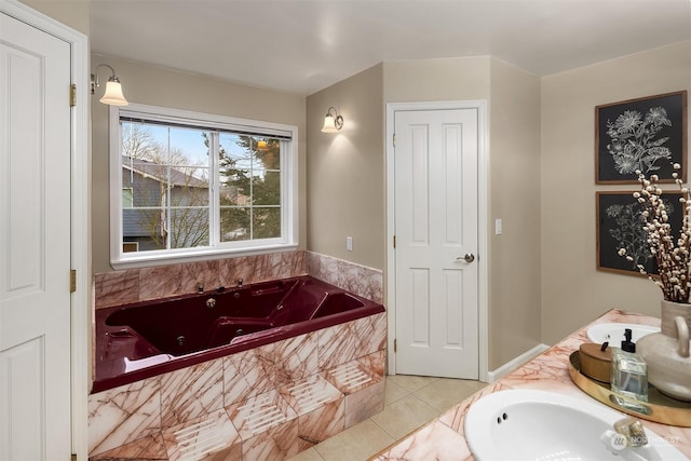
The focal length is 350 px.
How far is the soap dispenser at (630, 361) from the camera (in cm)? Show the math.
Opposite edges: (629, 328), (629, 397)
Real span: about 19.7 cm
Span in the image = 397 - 328 = 69 px
Depth = focal length * real span / span in the image = 350 * 19.7 / 69 = 99.9 cm
